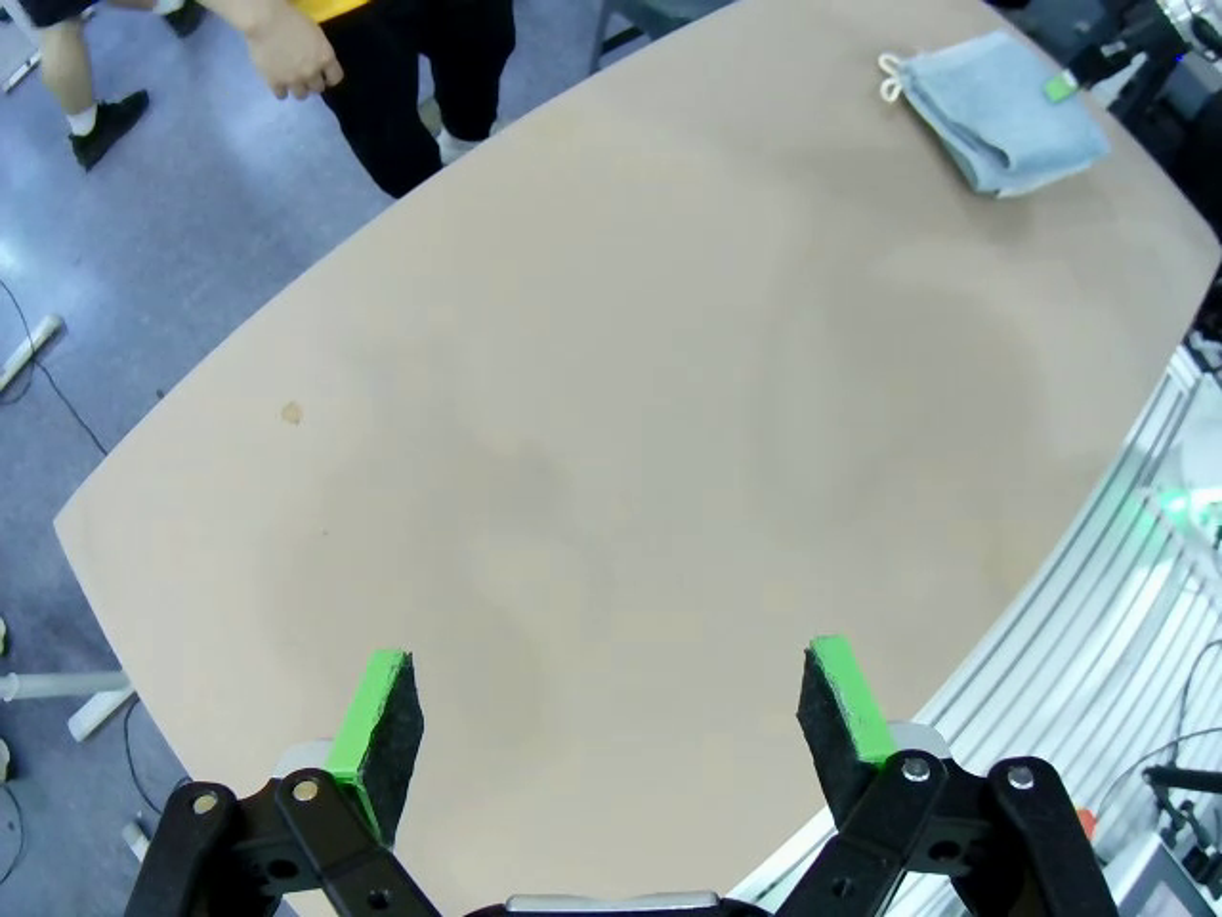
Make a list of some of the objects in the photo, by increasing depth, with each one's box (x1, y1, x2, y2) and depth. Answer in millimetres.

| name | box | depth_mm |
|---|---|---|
| folded blue cloth | [878, 31, 1109, 197] | 575 |
| black shoe | [71, 90, 149, 172] | 1570 |

